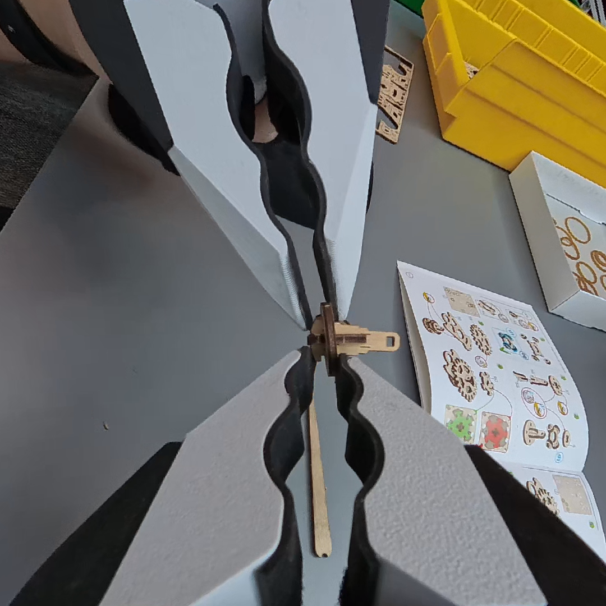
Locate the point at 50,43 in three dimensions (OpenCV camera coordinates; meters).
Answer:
(-0.112, -0.111, 0.240)

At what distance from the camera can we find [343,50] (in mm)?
149

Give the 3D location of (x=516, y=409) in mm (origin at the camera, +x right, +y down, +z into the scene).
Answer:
(144, 74, 288)

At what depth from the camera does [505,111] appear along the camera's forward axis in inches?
18.29

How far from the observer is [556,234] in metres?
0.419

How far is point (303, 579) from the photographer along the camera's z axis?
0.190m

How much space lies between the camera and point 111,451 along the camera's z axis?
7.70 inches

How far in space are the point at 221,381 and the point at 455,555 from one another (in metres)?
0.185

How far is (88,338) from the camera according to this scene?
22.4cm

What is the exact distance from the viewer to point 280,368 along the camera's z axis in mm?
119

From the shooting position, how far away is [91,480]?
18.6 cm

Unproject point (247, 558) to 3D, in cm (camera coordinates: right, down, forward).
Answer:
(-0.9, 4.0, 6.5)

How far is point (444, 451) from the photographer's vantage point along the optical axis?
87 millimetres
